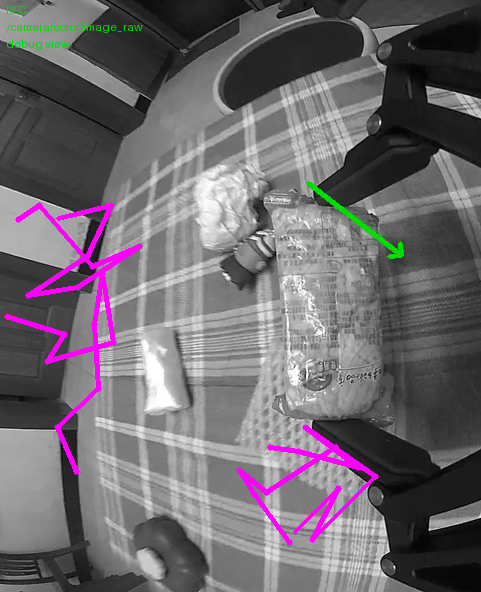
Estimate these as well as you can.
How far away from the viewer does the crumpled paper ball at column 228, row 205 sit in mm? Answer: roughly 195 millimeters
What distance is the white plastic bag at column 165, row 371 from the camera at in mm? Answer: roughly 224 millimeters
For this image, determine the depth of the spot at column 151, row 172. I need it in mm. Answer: roughly 355 millimeters
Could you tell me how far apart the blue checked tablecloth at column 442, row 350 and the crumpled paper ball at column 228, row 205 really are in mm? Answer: roughly 166 millimeters
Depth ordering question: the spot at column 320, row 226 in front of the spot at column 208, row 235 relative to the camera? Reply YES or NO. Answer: YES
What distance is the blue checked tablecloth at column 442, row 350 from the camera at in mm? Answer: roughly 129 millimeters
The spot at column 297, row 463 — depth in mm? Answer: roughly 146 millimeters
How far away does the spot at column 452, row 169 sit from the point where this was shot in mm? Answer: roughly 137 millimeters
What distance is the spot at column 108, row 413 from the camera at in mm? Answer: roughly 304 millimeters
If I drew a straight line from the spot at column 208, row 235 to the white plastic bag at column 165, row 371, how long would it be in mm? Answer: roughly 114 millimeters
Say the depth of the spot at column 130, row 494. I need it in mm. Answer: roughly 255 millimeters
